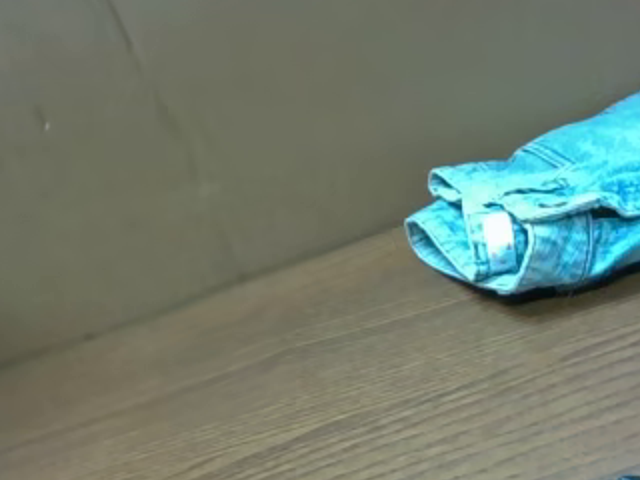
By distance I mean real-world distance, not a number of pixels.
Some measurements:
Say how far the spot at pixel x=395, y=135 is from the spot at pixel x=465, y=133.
approximately 64 mm

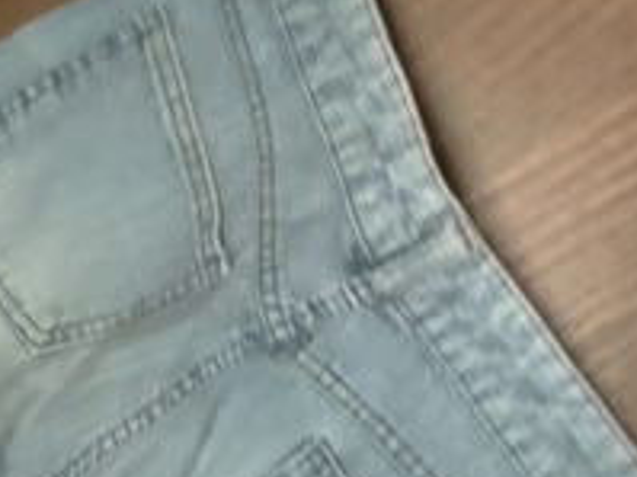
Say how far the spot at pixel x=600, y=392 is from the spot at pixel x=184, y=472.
approximately 176 mm

